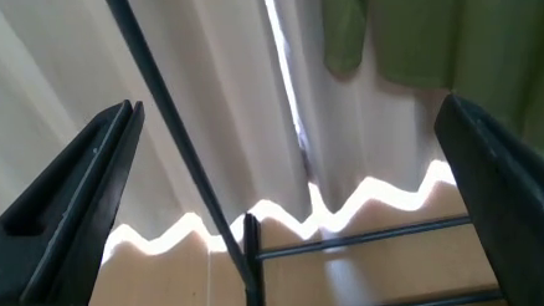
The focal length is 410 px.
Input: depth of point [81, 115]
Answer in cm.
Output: 71.5 cm from the camera.
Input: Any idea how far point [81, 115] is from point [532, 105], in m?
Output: ~0.689 m
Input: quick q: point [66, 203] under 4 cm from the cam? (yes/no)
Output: no
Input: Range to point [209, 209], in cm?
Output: Its depth is about 65.4 cm.
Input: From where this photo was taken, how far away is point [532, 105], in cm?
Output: It's 49.2 cm away.
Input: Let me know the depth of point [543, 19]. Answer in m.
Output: 0.421 m, roughly.
